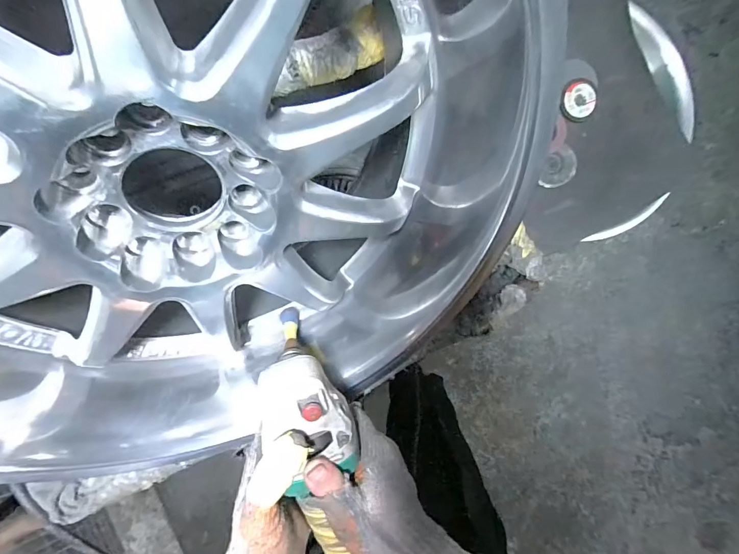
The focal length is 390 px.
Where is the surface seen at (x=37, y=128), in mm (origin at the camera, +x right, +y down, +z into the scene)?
(-163, -73, 190)

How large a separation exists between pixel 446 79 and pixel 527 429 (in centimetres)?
111.9

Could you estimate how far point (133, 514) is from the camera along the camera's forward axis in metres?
1.045

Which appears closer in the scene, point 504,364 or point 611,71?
point 611,71

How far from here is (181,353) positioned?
1.320 ft

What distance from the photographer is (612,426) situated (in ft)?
3.824

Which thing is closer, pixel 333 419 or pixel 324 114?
pixel 324 114

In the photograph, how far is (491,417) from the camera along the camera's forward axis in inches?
44.46

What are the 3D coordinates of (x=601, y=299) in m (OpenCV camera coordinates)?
(0.673, 0.064, 1.127)

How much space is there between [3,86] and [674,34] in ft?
4.926

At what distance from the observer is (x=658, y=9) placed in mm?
1084

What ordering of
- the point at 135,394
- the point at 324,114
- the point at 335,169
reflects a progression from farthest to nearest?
the point at 335,169 > the point at 135,394 > the point at 324,114

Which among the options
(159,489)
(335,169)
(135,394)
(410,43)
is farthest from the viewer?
(159,489)

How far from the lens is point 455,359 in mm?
1111

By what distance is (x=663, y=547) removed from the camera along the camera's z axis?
117.2 centimetres

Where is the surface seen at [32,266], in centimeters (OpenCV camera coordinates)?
(-20.4, -0.6, 23.5)

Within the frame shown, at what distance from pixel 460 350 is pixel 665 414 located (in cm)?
65.2

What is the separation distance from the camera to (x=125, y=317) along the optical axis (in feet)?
0.936

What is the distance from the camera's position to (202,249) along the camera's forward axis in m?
0.315

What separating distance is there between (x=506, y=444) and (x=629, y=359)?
0.447 m

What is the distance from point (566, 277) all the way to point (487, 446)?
0.547 metres

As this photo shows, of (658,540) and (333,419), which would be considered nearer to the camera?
(333,419)

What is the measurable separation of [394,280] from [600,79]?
0.648 metres
